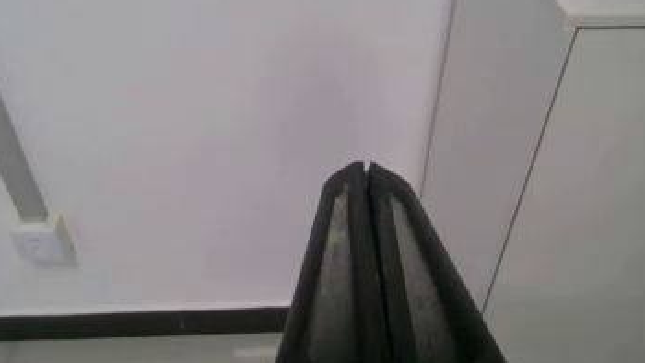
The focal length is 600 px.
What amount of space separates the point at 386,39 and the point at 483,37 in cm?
15.6

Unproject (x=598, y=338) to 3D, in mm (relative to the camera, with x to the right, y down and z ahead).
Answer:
(326, 186, 709)

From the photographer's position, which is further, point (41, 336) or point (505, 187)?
point (41, 336)

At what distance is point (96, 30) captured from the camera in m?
0.71

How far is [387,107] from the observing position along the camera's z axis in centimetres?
80.4

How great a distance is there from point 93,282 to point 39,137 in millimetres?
302

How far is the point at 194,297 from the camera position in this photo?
103.9cm

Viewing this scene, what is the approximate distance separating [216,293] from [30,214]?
12.85 inches

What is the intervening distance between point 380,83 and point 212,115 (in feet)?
0.72

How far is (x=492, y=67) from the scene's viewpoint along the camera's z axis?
58.9cm

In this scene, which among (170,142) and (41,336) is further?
(41,336)

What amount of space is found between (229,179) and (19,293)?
0.44 meters

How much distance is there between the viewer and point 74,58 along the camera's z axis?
727mm

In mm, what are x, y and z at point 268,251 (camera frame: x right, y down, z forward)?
(-88, 114, 974)

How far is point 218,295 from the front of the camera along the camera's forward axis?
1039 mm

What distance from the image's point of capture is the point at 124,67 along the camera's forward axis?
2.423 ft

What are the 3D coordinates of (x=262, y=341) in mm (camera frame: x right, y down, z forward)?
(-109, 293, 1090)

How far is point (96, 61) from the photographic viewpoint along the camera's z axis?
2.397ft

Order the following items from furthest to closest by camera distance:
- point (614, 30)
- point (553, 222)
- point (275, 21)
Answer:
1. point (275, 21)
2. point (553, 222)
3. point (614, 30)

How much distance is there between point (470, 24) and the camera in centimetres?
64.6

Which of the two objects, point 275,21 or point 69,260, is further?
point 69,260

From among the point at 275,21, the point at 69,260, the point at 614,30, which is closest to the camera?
the point at 614,30

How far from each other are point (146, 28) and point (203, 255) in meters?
0.40
